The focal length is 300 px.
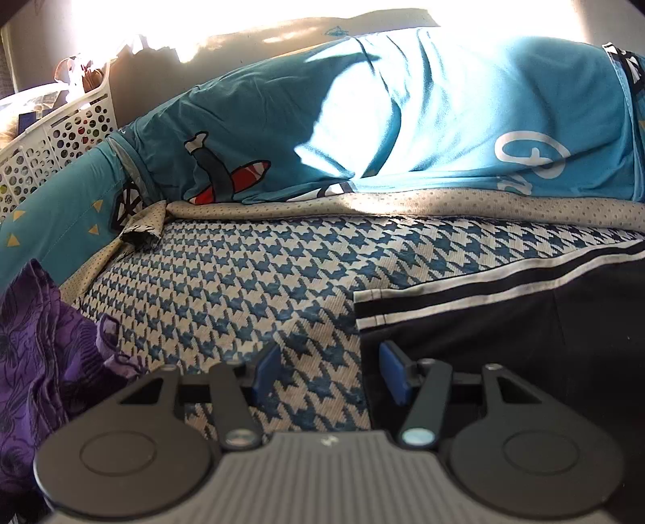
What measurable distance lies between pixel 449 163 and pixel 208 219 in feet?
0.956

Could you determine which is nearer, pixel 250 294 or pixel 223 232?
pixel 250 294

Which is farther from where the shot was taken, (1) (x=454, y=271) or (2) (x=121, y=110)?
(2) (x=121, y=110)

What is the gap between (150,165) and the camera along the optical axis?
15.86 inches

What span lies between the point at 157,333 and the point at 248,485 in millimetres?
226

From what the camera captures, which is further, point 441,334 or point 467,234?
point 467,234

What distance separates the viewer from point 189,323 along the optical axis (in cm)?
22.8

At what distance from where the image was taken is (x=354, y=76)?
0.819ft

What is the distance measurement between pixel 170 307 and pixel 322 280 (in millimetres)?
143

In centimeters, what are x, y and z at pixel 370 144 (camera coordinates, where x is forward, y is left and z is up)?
(28.1, -4.1, 13.5)

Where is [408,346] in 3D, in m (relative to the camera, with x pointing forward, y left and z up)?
(0.166, -0.045, -0.039)

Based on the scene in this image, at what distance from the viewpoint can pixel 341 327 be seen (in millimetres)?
189

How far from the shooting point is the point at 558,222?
0.672 feet

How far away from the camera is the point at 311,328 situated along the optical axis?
189 millimetres

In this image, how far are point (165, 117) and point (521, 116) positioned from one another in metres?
0.452

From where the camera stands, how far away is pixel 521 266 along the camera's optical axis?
17.4cm

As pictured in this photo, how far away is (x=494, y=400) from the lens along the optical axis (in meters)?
0.069

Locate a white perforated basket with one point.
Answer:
(61, 133)

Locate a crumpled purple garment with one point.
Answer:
(36, 363)
